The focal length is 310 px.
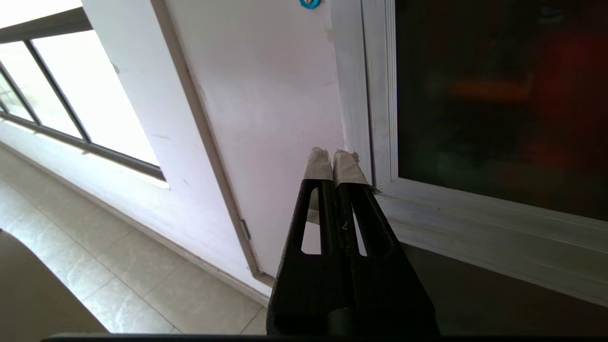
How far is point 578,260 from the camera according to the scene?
0.983 feet

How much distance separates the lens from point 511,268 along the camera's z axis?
34.5 cm

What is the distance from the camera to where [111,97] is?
1358mm

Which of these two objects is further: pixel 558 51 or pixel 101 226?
pixel 101 226

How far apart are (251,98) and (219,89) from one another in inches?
4.57

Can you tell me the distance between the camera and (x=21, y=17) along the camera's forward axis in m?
1.57

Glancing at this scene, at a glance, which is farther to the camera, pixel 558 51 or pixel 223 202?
pixel 223 202

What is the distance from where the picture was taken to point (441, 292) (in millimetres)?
430

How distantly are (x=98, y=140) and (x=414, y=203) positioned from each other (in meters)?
2.00

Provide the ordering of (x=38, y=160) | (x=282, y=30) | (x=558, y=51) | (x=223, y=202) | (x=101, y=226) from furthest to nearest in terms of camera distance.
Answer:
(x=38, y=160)
(x=101, y=226)
(x=223, y=202)
(x=282, y=30)
(x=558, y=51)

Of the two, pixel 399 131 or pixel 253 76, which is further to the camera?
pixel 253 76

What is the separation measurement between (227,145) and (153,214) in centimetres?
96.6

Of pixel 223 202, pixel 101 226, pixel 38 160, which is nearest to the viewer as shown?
pixel 223 202

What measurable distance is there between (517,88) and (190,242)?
1.52m

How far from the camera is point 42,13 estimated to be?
4.540ft

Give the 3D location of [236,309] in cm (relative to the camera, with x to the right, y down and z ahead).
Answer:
(-30.6, 60.7, 136.0)

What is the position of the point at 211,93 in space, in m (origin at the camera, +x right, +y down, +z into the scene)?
(-0.261, -0.220, 0.854)

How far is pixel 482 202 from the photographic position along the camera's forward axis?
33.4 centimetres

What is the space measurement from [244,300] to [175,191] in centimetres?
57.8

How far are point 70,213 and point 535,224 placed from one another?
9.157 feet

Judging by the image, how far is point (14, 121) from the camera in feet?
9.39

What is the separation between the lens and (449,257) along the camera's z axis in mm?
390

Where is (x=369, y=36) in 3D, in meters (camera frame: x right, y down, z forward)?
(0.062, -0.131, 0.295)
